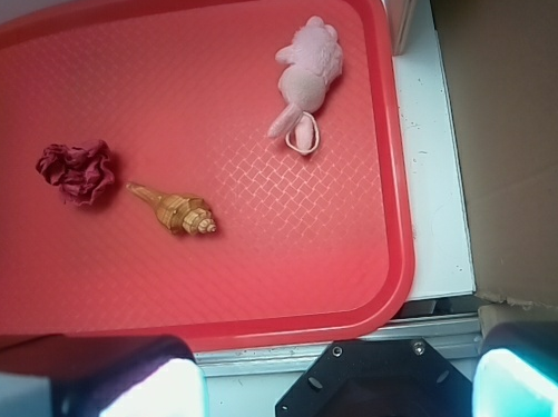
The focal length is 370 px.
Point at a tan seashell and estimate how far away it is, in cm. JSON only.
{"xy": [180, 211], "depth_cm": 27.9}
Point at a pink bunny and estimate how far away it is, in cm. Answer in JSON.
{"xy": [307, 78], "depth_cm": 27.6}
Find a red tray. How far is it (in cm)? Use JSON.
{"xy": [397, 230], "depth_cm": 28.8}
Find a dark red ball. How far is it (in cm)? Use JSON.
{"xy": [75, 169], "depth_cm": 28.7}
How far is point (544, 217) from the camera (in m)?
0.193
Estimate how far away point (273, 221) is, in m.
0.300
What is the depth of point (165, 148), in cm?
30.7
